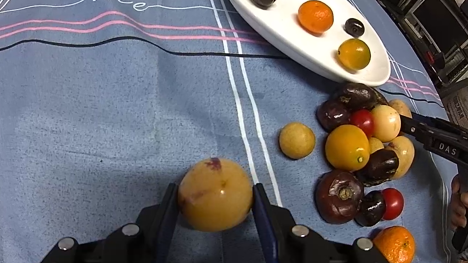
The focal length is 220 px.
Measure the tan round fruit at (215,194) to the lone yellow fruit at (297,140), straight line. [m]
0.078 m
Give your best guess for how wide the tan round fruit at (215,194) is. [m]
0.038 m
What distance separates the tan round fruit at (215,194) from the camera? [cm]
10.2 cm
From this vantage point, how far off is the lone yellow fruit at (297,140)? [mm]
149 mm
